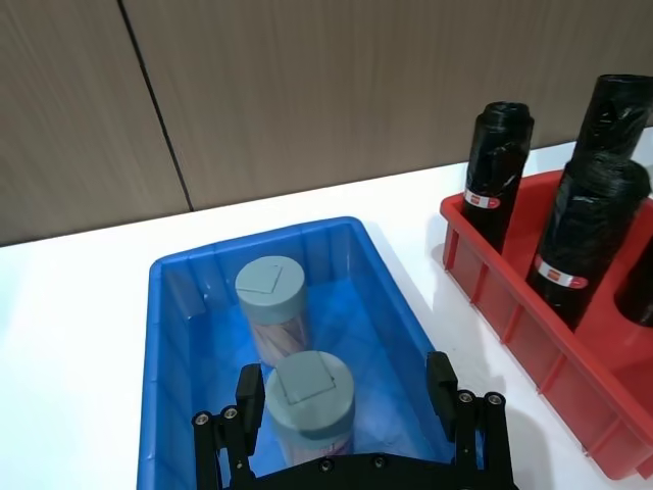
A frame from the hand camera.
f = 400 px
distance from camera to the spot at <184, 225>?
47.8 centimeters
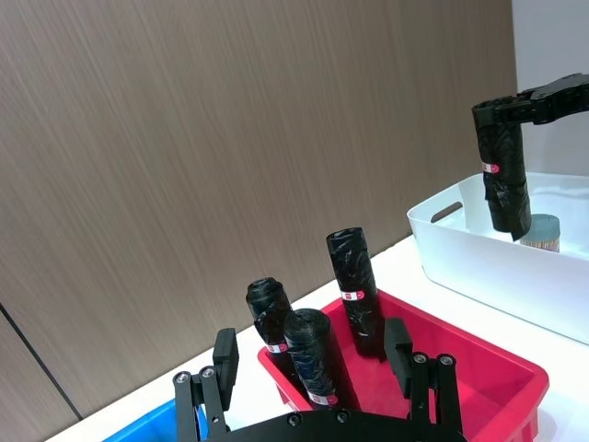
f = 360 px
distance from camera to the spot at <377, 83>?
63.5 centimeters
